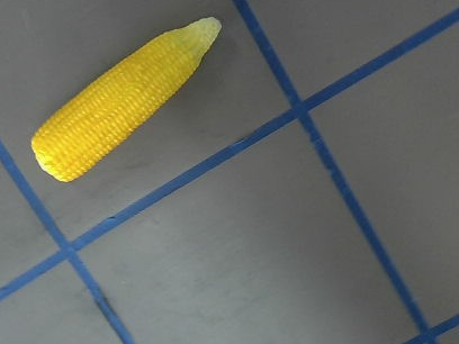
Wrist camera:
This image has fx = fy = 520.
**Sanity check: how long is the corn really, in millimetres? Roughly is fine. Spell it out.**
one hundred eighty-four millimetres

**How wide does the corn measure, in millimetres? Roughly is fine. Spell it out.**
forty-eight millimetres

